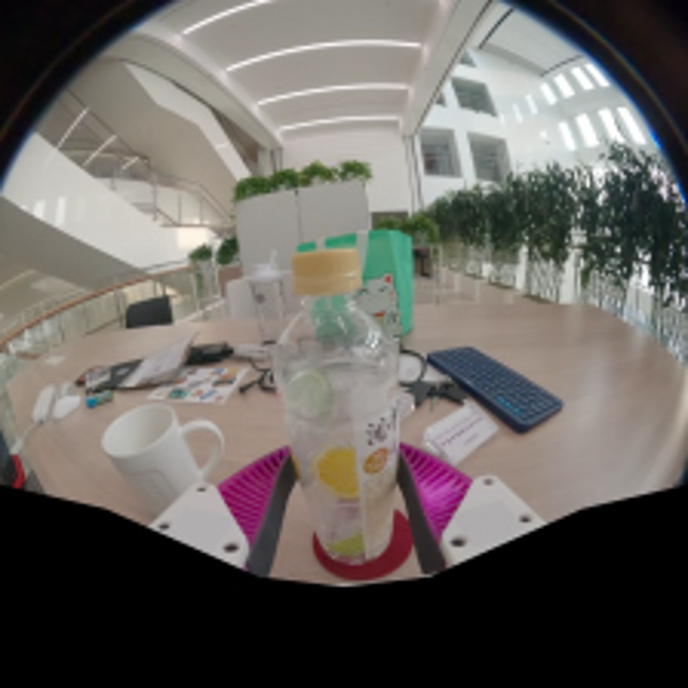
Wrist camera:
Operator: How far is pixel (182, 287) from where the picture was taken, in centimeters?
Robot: 434.2 cm, roughly.
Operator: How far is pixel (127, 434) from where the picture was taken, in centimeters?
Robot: 19.5 cm, roughly.
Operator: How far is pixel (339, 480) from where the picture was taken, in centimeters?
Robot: 12.1 cm, roughly.
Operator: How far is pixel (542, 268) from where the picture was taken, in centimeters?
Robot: 229.2 cm, roughly.
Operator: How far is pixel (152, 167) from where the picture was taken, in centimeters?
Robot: 305.8 cm, roughly.
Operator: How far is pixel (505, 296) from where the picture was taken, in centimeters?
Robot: 282.6 cm, roughly.
